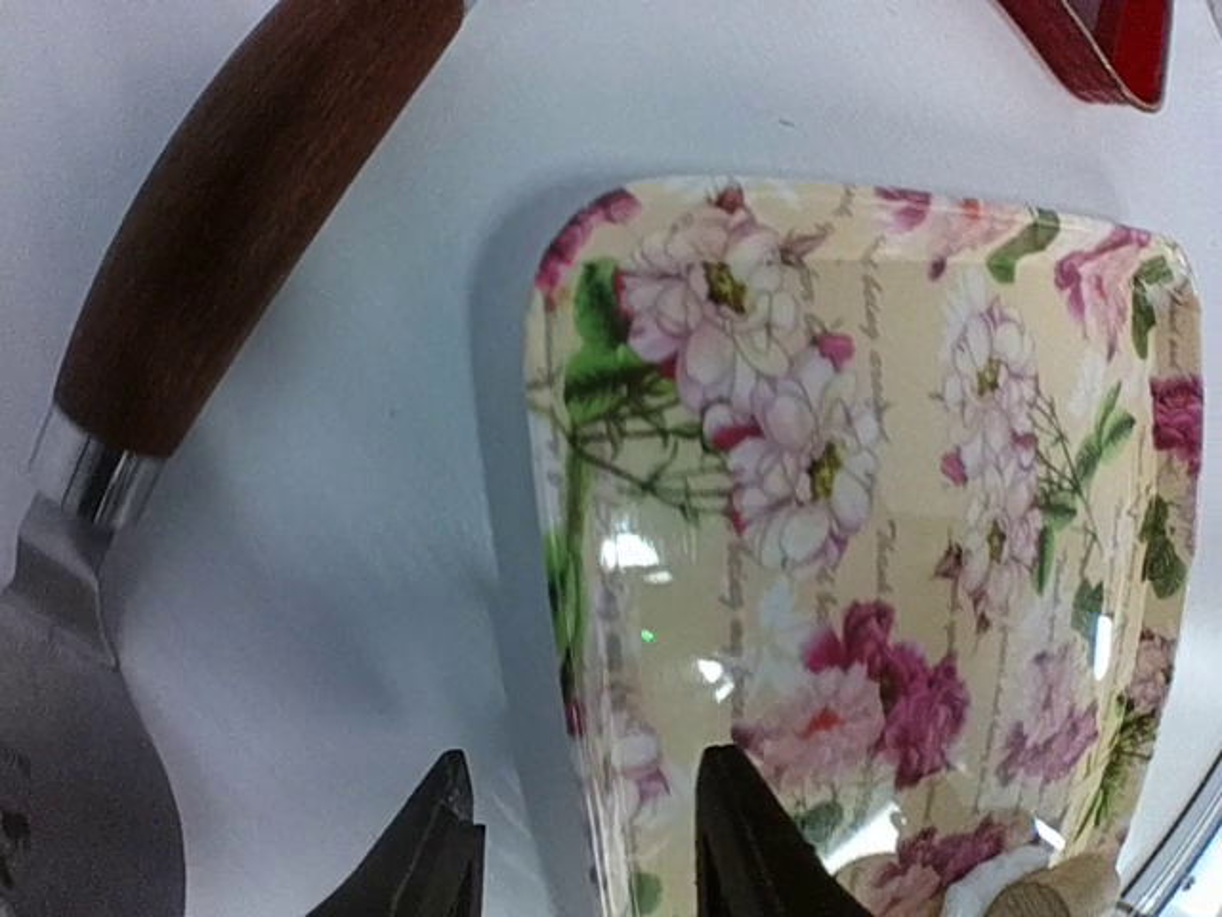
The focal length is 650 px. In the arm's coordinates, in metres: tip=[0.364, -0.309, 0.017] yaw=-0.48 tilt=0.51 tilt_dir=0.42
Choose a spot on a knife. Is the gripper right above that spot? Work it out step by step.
Knife: at (212, 251)
Going straight down, the gripper lands at: (569, 734)
Gap right in the picture ≈ -0.050 m
Gap up in the picture ≈ 0.077 m
Picture right, in the arm's axes = (cos(yaw), sin(yaw)) = (cos(-0.48), sin(-0.48)) = (0.887, -0.462)
Picture up, in the arm's axes = (-sin(yaw), cos(yaw)) = (0.462, 0.887)
Move = gap right × picture right + gap up × picture up = -0.050 × (0.887, -0.462) + 0.077 × (0.462, 0.887) = (-0.009, 0.091) m
New position = tip + move = (0.364, -0.309) + (-0.009, 0.091) = (0.355, -0.218) m
Distance to move = √((-0.009)² + 0.091²) = 0.091 m
Lined up (within 0.02 m)? 0.091 ≥ 0.02, so no
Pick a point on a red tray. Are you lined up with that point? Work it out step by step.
Red tray: at (1098, 46)
Going straight down, the gripper lands at: (569, 734)
Gap right in the picture ≈ 0.145 m
Gap up in the picture ≈ 0.161 m
Picture right, in the arm's axes = (cos(yaw), sin(yaw)) = (cos(-0.48), sin(-0.48)) = (0.887, -0.462)
Picture up, in the arm's axes = (-sin(yaw), cos(yaw)) = (0.462, 0.887)
Move = gap right × picture right + gap up × picture up = 0.145 × (0.887, -0.462) + 0.161 × (0.462, 0.887) = (0.203, 0.076) m
New position = tip + move = (0.364, -0.309) + (0.203, 0.076) = (0.567, -0.233) m
Distance to move = √(0.203² + 0.076²) = 0.217 m
Lined up (within 0.02 m)? 0.217 ≥ 0.02, so no
